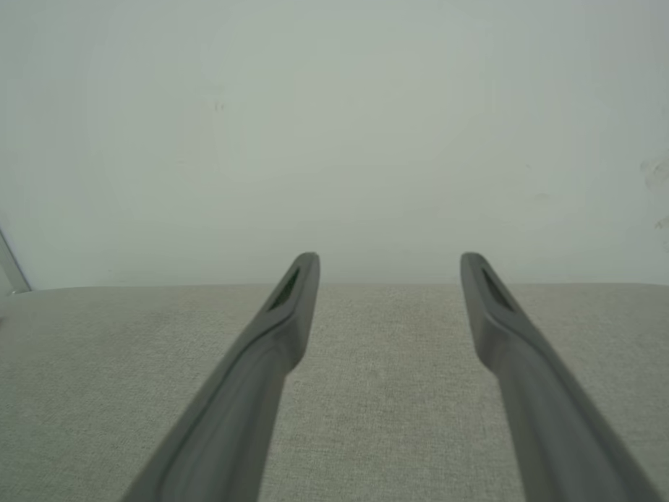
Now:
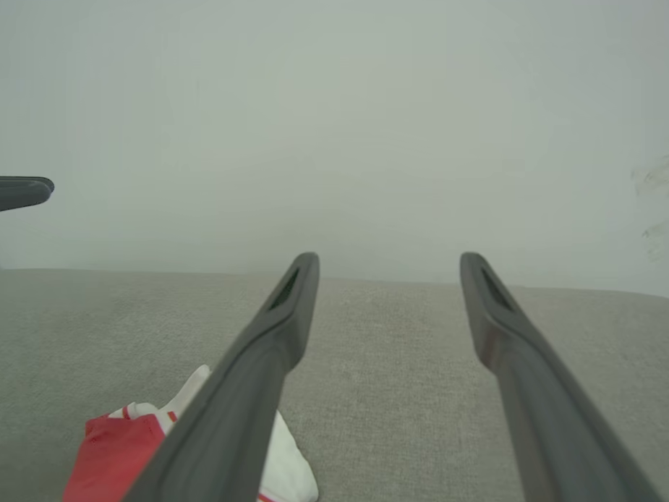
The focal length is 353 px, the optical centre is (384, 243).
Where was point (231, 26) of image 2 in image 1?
[245, 49]
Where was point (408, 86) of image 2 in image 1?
[416, 95]
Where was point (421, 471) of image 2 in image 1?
[449, 458]
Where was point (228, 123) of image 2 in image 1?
[246, 140]
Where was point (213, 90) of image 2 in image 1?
[231, 110]
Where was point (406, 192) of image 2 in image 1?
[419, 196]
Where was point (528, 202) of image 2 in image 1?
[539, 200]
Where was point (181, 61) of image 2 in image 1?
[200, 85]
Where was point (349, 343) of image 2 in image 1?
[374, 344]
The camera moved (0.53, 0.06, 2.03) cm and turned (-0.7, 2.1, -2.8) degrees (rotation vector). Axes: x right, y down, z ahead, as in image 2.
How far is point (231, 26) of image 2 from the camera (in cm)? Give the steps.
Same point in image 1: (245, 49)
Lens distortion: small
With the camera's turn undone = (245, 49) rotated by (0.7, -2.1, 2.8) degrees = (239, 33)
Shift in x = 239 - 231 = 8 px, too small to triangulate
Depth by eye ≈ 53.5 cm
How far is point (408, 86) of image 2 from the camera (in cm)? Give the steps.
Same point in image 1: (416, 95)
Lens distortion: small
With the camera's turn undone = (416, 95) rotated by (0.7, -2.1, 2.8) degrees = (410, 92)
Shift in y = 92 - 86 = 6 px, too small to triangulate
Depth by eye ≈ 53.9 cm
